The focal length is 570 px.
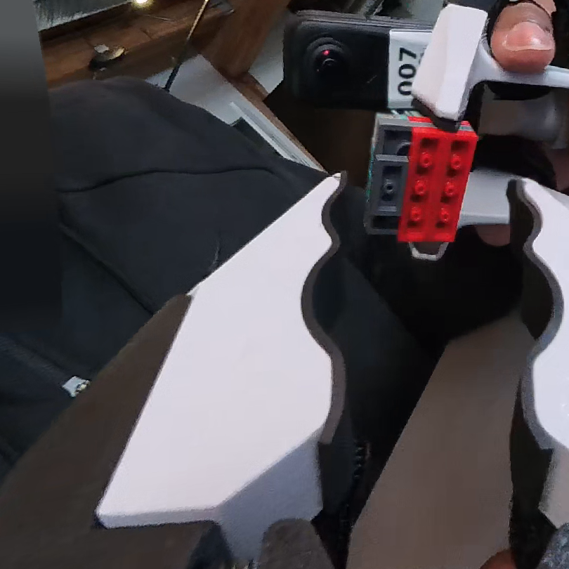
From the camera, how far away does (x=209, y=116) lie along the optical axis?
48.4 centimetres

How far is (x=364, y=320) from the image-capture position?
1.396ft

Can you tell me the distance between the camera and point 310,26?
10.21 inches

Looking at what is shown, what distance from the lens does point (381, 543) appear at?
0.302 meters

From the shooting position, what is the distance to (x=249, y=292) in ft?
0.325

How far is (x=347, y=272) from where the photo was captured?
443mm

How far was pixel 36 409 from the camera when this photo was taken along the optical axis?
0.296 m

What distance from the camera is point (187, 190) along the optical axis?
0.411m

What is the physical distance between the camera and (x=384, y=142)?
135 millimetres
